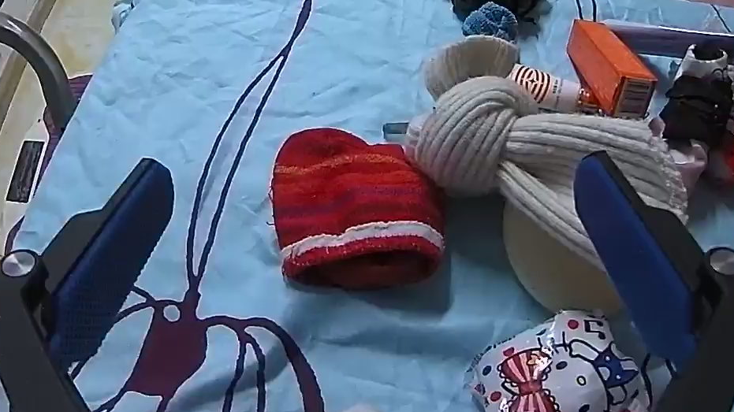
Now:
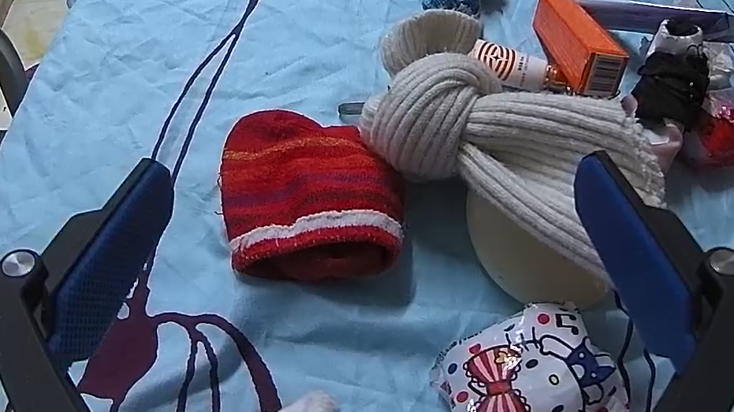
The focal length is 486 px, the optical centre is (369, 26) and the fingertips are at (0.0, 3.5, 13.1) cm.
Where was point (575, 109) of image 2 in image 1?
[605, 129]
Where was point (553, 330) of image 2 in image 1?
[582, 335]
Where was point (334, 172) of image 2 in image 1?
[380, 187]
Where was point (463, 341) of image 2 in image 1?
[498, 345]
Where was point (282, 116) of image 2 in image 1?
[330, 134]
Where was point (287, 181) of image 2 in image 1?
[335, 194]
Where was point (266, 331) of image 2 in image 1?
[312, 334]
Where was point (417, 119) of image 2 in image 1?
[460, 138]
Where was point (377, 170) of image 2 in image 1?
[420, 185]
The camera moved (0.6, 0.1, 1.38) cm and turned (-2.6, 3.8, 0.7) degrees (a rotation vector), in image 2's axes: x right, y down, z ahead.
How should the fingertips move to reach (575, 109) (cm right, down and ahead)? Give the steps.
Match in image 1: (605, 129)
Lens distortion: too large to triangulate
Depth ≈ 15.2 cm
Right of the camera ≈ 6.9 cm
Down from the camera ≈ 2.8 cm
From the fingertips = (right, down, depth) − fingertips = (6.9, 2.8, 15.2) − (0.0, 3.5, 13.1) = (6.9, -0.7, 2.1) cm
Between the fingers? no
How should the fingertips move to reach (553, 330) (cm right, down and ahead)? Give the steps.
Match in image 1: (582, 335)
Lens distortion: too large to triangulate
Depth ≈ 13.0 cm
Right of the camera ≈ 6.1 cm
Down from the camera ≈ 10.2 cm
From the fingertips = (right, down, depth) − fingertips = (6.1, 10.2, 13.0) − (0.0, 3.5, 13.1) = (6.1, 6.7, -0.1) cm
Between the fingers? no
